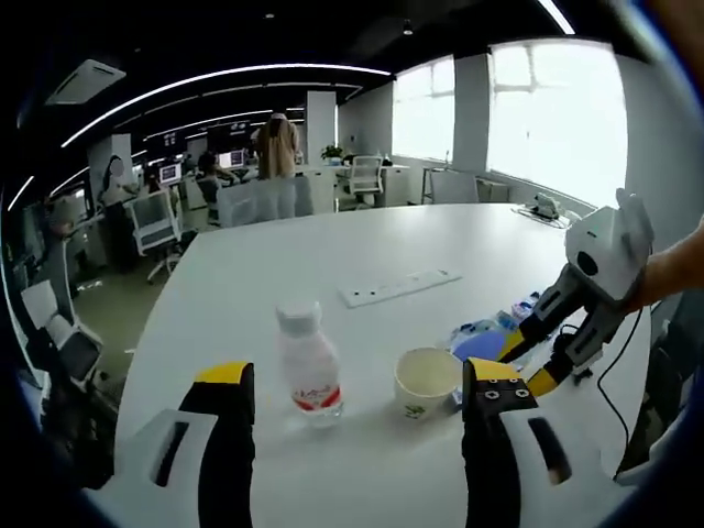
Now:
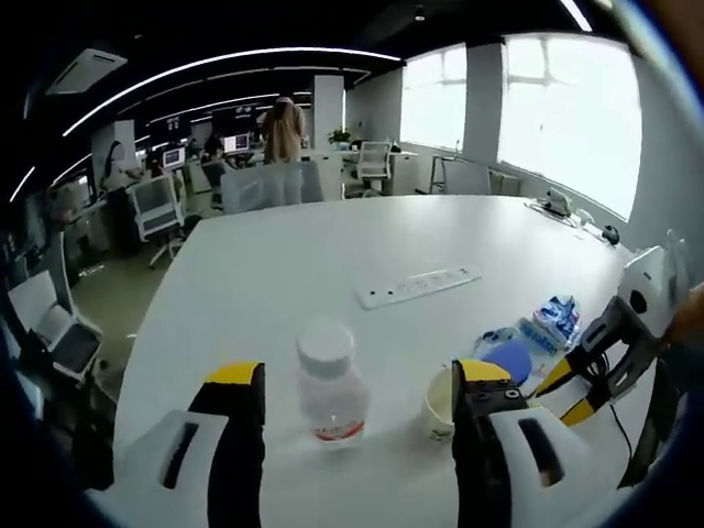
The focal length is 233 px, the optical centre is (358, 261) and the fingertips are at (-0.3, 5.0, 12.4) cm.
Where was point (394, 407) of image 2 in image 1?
[372, 389]
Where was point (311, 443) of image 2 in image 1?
[298, 423]
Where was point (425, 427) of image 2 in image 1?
[398, 404]
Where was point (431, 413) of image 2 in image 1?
[403, 389]
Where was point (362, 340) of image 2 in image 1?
[344, 334]
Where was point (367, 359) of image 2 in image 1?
[349, 349]
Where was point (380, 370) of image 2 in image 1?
[359, 358]
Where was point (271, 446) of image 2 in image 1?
[260, 439]
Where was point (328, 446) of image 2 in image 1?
[312, 421]
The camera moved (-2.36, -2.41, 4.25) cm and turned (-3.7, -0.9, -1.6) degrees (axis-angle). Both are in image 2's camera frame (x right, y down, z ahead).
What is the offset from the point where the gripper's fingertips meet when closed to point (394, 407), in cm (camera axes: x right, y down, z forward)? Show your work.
Same point in image 1: (372, 389)
Lens distortion: too large to triangulate
Estimated depth ≈ 23.6 cm
Right of the camera ≈ 4.2 cm
Down from the camera ≈ 17.5 cm
Offset = (right, down, depth) - fingertips = (4.2, 17.5, 23.6) - (-0.3, 5.0, 12.4) = (4.5, 12.5, 11.2) cm
Is that point where the fingertips would close? no
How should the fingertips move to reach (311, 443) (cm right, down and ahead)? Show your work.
Same point in image 1: (298, 423)
Lens distortion: too large to triangulate
Estimated depth ≈ 19.2 cm
Right of the camera ≈ -5.2 cm
Down from the camera ≈ 20.0 cm
Offset = (right, down, depth) - fingertips = (-5.2, 20.0, 19.2) - (-0.3, 5.0, 12.4) = (-4.9, 15.0, 6.8) cm
Is that point where the fingertips would close? no
